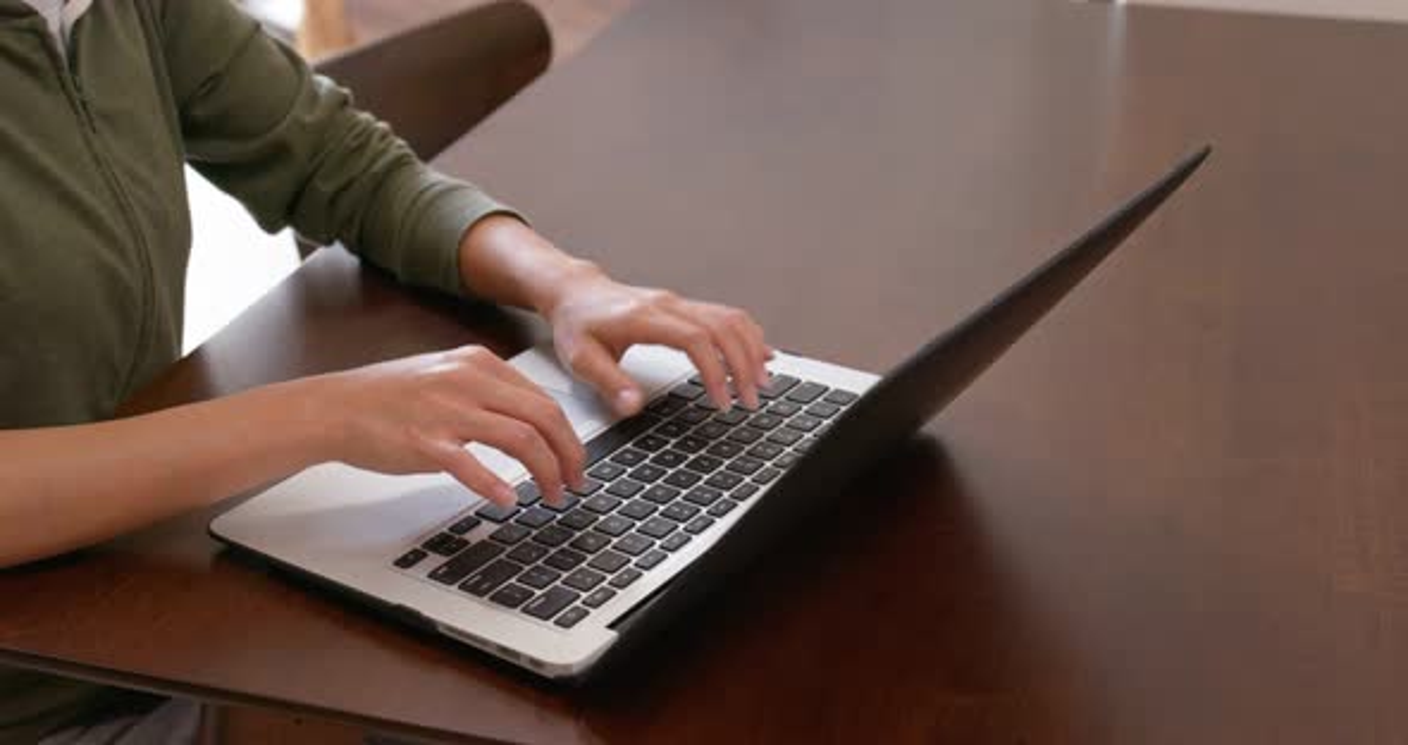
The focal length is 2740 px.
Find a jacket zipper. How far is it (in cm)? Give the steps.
Pixel: (118, 194)
Endpoints: (75, 27), (127, 390)
Span in pixels = sqrt((127 - 75)^2 + (390 - 27)^2) = 367 px
Real span ≈ 19.0 cm
Distance = focal length * real span / span in pixels = 2740 * 19.0 / 367 = 141.9 cm
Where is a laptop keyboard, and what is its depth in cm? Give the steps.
Pixel: (628, 500)
Endpoints: (457, 590), (853, 395)
Span in pixels = sqrt((853 - 457)^2 + (590 - 395)^2) = 441 px
Real span ≈ 19.7 cm
Distance = focal length * real span / span in pixels = 2740 * 19.7 / 441 = 122.4 cm
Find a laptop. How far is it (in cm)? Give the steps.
Pixel: (640, 485)
Endpoints: (246, 550), (1206, 156)
Span in pixels = sqrt((1206 - 246)^2 + (550 - 156)^2) = 1038 px
Real span ≈ 45.4 cm
Distance = focal length * real span / span in pixels = 2740 * 45.4 / 1038 = 119.8 cm
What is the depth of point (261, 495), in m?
1.248
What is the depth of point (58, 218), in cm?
138.2
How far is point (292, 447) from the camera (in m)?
1.229
